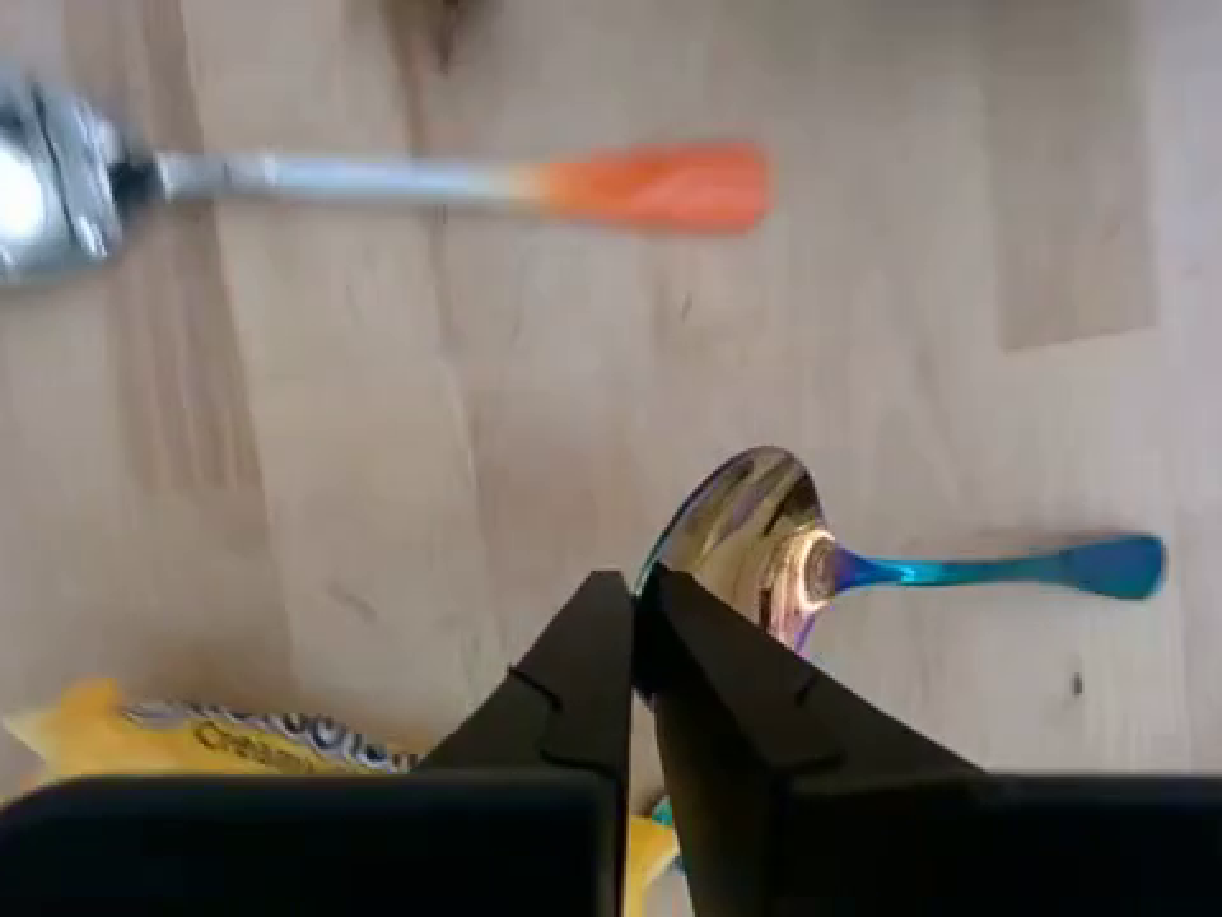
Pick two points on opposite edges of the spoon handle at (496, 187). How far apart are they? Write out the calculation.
Actual span ≈ 13.7 cm
Edges: (161, 187), (767, 187)
Apparent span = 767 - 161 = 606 px
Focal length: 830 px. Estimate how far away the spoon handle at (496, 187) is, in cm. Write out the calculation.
Depth = focal length · actual span / apparent span = 830 · 13.7 / 606 = 18.8 cm
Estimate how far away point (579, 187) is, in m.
0.191
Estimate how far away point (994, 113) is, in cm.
20.7
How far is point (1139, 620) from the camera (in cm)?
22.3
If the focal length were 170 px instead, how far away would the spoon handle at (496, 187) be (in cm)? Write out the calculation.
Depth = focal length · actual span / apparent span = 170 · 13.7 / 606 = 3.8 cm
